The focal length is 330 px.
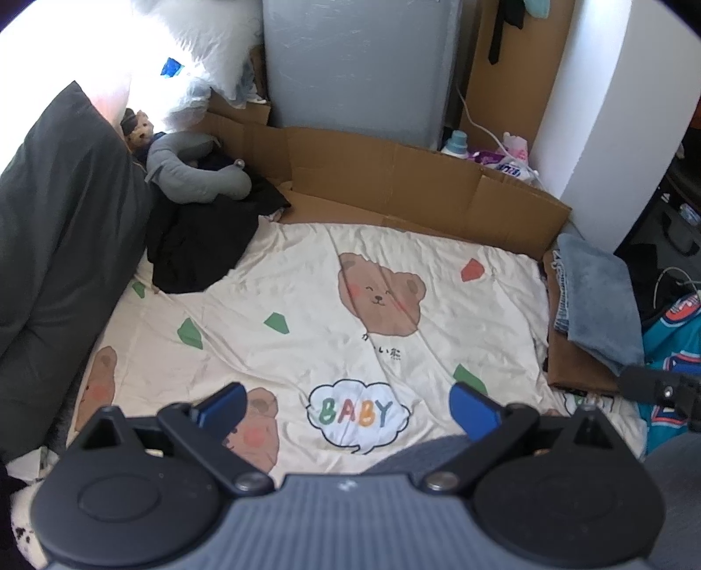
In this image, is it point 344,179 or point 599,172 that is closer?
point 599,172

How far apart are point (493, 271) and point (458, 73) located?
2.030ft

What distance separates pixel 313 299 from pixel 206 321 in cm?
23.1

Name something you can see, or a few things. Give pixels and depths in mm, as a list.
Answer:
- bear-print sheet [306,307]: 682 mm

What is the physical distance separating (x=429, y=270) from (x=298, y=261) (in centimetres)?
30.4

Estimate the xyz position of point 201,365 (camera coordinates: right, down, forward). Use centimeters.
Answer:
(-28.6, 10.7, 59.7)

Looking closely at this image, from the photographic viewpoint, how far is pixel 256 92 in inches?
27.71

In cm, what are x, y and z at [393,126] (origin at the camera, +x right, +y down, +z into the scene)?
(11.4, -45.4, 71.9)

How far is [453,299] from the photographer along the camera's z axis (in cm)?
71.0

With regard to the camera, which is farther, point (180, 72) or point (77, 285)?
point (180, 72)

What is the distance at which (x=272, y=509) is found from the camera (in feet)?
0.171

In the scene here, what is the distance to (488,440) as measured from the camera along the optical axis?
76mm

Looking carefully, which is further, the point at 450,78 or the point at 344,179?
the point at 344,179

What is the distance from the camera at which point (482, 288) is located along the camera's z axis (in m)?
0.726

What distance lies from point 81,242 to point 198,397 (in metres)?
0.429

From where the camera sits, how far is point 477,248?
79.5 cm

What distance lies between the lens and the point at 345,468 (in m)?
0.520

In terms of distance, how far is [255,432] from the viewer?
1.796 feet
